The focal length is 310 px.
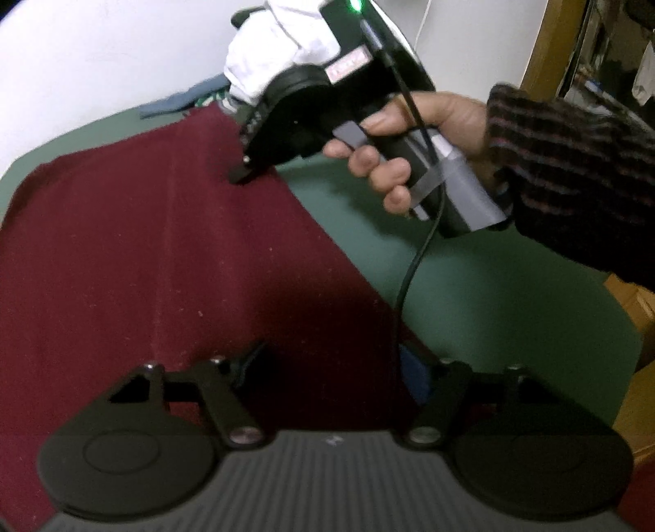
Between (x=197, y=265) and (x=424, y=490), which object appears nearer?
(x=424, y=490)

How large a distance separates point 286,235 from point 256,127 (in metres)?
0.086

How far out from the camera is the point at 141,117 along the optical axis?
39.8cm

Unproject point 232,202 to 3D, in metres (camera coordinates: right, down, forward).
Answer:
(-0.088, -0.059, 0.239)

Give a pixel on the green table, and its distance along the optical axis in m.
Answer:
(512, 295), 0.246 m

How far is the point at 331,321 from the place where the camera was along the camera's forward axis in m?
0.190

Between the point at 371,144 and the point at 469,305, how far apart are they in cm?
14.9

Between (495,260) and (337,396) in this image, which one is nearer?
(337,396)

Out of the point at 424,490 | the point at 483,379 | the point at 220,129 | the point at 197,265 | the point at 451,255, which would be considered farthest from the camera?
the point at 220,129

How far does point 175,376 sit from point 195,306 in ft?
0.355

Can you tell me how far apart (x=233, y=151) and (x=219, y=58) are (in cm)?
39.2

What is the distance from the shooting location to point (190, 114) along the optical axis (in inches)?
15.08

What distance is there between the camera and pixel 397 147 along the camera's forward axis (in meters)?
0.163

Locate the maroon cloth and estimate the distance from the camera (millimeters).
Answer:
(164, 246), 215 millimeters

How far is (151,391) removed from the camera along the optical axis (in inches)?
2.95

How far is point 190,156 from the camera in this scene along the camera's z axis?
289mm

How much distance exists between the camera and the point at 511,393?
0.073 metres

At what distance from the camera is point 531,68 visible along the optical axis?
3.063ft

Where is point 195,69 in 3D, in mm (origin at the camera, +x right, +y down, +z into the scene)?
(-287, -411, 466)
